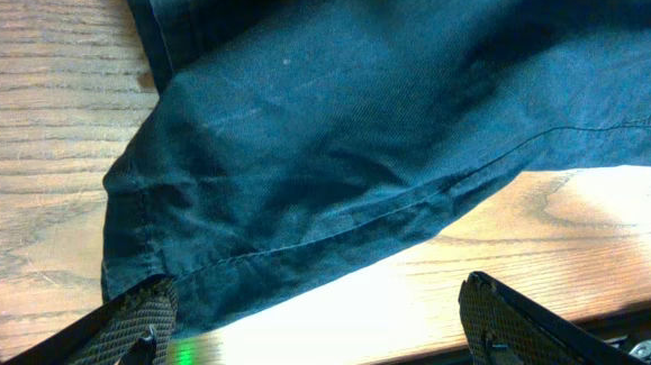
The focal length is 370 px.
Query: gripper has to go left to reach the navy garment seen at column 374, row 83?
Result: Nope.
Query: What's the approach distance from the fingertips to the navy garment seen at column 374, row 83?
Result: 5.9 cm.
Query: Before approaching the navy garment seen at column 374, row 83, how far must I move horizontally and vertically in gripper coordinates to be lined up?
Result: 2.1 cm right; 4.0 cm up.
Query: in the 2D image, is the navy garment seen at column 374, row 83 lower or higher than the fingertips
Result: Higher.
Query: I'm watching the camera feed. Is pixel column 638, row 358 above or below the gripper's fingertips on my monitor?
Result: Below.
